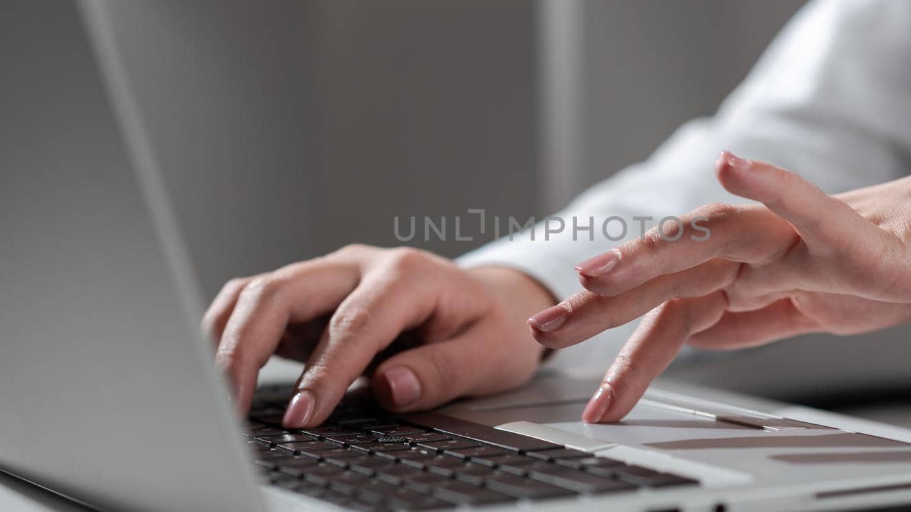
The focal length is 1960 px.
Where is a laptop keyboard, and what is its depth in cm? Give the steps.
Location: (426, 462)
Edges: (252, 449), (694, 482)
Size in pixels = √((694 − 252)² + (482 − 449)²) = 443 px
Actual size ≈ 15.7 cm
Depth = focal length × actual size / size in pixels = 1960 × 15.7 / 443 = 69.5 cm
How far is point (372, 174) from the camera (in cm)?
224.0
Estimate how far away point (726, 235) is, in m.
0.77
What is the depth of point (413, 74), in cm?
220.2
